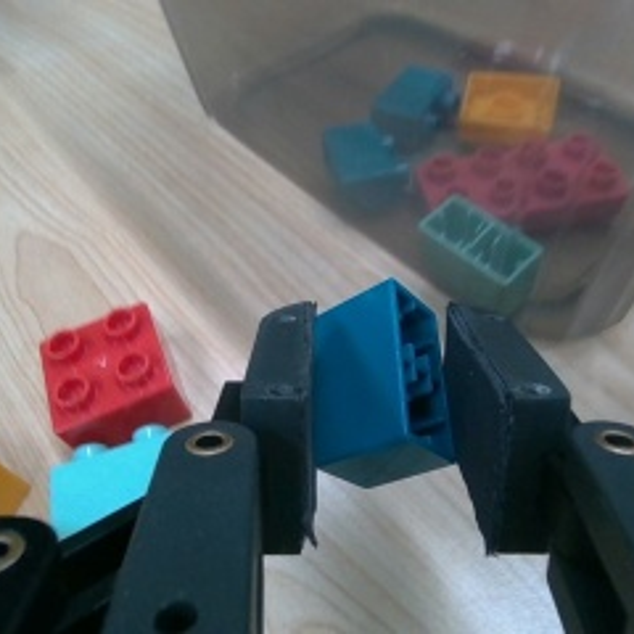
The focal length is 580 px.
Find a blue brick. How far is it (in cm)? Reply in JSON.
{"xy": [368, 170], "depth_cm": 17.2}
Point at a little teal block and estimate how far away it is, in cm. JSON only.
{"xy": [379, 408], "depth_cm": 9.2}
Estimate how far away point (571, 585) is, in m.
0.067
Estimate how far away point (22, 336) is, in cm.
18.7
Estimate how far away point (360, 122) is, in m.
0.160
